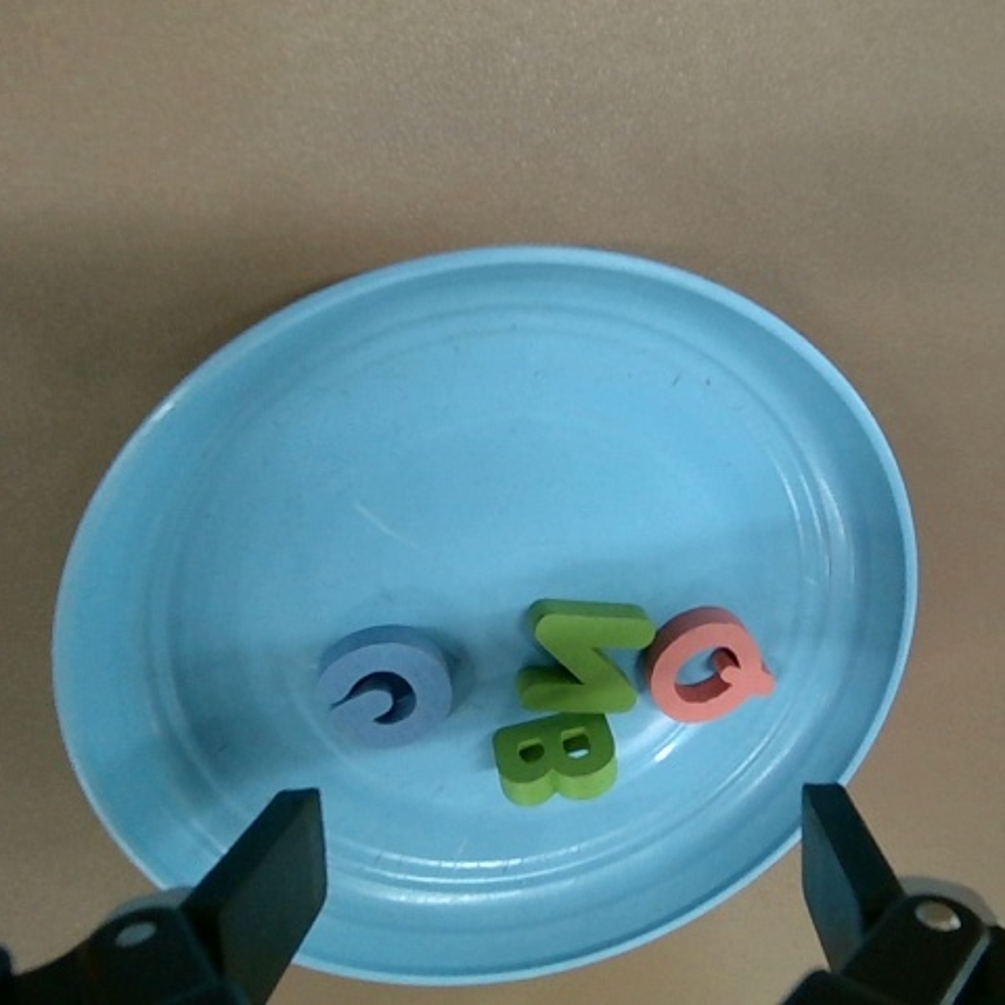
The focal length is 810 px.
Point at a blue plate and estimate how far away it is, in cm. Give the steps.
Position in the image: (459, 438)
Edges: (57, 615), (911, 615)
Apparent size = 911 - 57 = 854 px
Actual size ≈ 19.2 cm
Distance from the camera = focal length * actual size / apparent size = 810 * 19.2 / 854 = 18.2 cm
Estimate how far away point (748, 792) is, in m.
0.238
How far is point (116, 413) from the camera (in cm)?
17.1
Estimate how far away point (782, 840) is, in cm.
23.1
